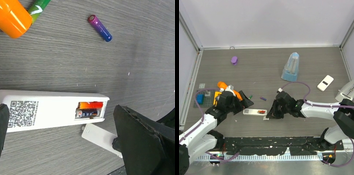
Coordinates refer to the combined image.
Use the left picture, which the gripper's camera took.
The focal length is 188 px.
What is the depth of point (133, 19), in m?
0.280
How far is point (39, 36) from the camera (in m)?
0.186
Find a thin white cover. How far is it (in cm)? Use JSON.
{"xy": [99, 138], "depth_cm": 25.3}
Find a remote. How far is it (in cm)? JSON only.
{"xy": [51, 109], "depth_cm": 19.2}
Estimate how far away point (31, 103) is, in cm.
17.4
